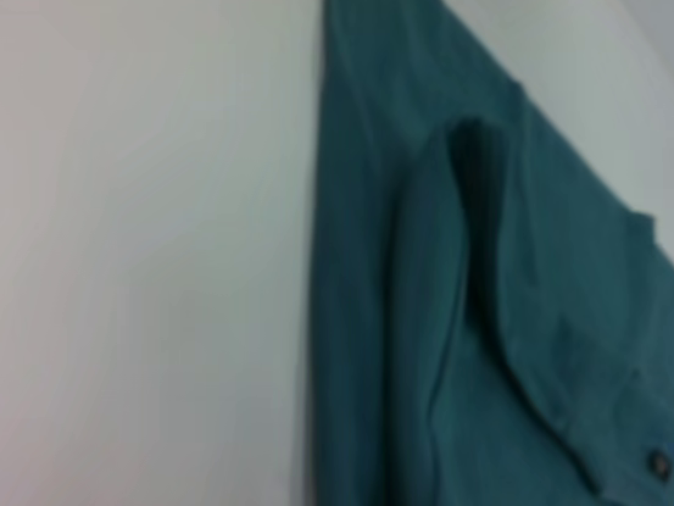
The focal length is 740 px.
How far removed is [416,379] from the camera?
0.851 ft

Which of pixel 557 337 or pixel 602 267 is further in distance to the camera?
pixel 602 267

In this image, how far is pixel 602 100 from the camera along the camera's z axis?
0.684m

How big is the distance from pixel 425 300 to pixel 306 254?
0.050 m

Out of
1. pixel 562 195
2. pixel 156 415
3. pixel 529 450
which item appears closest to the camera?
pixel 156 415

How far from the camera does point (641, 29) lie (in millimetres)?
989

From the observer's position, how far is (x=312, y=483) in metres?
0.218

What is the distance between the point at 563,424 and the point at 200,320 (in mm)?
189

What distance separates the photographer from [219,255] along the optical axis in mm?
227

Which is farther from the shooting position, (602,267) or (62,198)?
(602,267)

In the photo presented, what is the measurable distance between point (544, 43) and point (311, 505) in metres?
0.496

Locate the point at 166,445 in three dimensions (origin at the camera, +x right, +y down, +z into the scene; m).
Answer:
(-0.043, 0.048, 0.185)

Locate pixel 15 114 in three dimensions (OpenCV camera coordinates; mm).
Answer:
(-82, -35, 192)

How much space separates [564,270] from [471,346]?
14.5 cm

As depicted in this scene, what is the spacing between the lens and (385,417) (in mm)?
249

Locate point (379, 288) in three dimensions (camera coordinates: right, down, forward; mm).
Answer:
(16, 13, 278)

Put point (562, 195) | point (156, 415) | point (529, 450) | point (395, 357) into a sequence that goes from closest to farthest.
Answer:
point (156, 415), point (395, 357), point (529, 450), point (562, 195)

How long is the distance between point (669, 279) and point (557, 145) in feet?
0.575

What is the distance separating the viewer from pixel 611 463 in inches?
13.96

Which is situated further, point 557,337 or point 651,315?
point 651,315

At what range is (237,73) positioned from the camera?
0.893 ft

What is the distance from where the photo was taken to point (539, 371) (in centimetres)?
33.2

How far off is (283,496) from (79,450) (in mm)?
63
